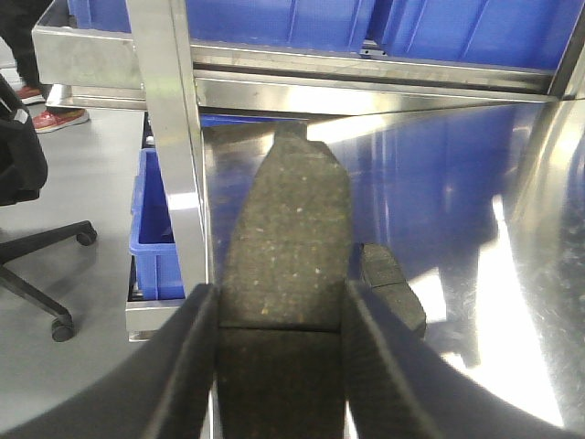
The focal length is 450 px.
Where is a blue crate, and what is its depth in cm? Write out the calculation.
Pixel: (500, 32)
Edge pixels: (371, 34), (569, 34)
Span in the image = 569 - 371 = 198 px
Actual span ≈ 29.9 cm
Distance from the camera = focal length × actual span / span in the image = 450 × 29.9 / 198 = 68.0 cm
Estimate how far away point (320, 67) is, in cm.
64.6
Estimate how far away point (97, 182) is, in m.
1.782
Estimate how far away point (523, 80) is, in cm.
72.3
